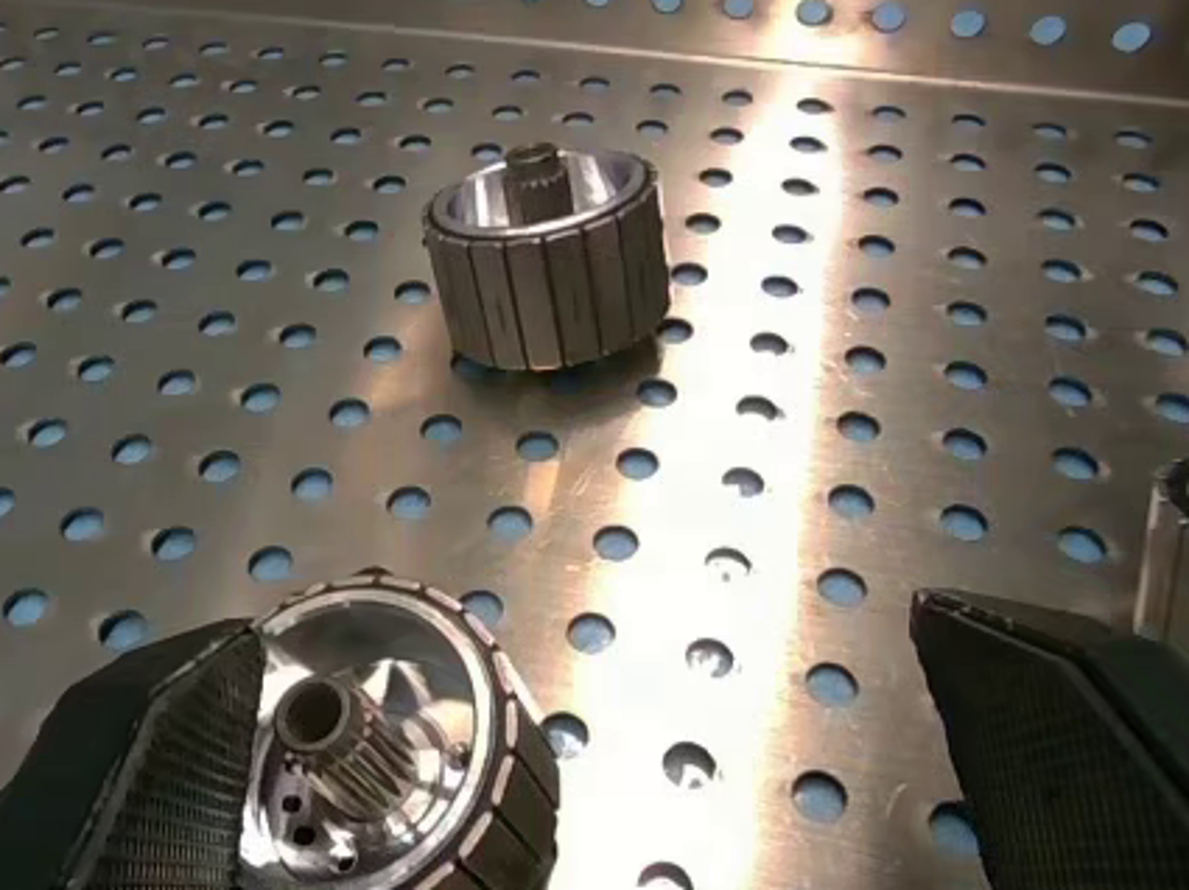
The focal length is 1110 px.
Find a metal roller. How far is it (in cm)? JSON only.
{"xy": [549, 239], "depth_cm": 16.4}
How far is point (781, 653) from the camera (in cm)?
14.3
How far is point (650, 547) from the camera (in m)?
0.157
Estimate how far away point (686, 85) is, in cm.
24.0
